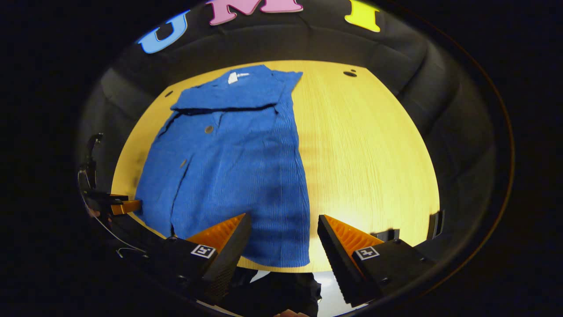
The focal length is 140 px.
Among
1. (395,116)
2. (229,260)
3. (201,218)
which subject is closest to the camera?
(229,260)

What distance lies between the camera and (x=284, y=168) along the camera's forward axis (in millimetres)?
228

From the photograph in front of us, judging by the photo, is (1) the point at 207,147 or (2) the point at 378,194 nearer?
(2) the point at 378,194

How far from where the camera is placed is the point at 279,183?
0.718 feet

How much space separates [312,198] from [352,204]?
71 mm

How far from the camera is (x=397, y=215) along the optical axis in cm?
18.5

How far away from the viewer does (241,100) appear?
12.00 inches

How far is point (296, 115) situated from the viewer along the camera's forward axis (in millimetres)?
304

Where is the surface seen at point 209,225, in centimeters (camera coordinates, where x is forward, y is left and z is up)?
(18.7, 12.0, -11.8)

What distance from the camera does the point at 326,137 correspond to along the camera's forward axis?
269 mm

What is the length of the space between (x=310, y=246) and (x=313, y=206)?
0.249 feet

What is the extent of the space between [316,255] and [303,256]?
2.7 centimetres

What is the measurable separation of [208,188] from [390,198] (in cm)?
33.3

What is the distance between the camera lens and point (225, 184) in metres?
0.221

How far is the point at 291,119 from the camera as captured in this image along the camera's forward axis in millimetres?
274

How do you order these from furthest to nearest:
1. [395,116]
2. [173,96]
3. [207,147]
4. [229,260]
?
[173,96] > [395,116] > [207,147] > [229,260]

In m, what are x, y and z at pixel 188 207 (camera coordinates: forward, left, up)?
(0.194, 0.161, -0.088)

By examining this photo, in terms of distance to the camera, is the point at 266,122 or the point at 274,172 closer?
the point at 274,172

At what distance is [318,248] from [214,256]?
0.577 ft

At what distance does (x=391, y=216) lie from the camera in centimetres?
18.6

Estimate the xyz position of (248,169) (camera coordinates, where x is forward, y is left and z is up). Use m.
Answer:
(0.232, 0.057, -0.014)

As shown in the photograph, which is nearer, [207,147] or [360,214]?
[360,214]

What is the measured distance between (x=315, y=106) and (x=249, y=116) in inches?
6.32
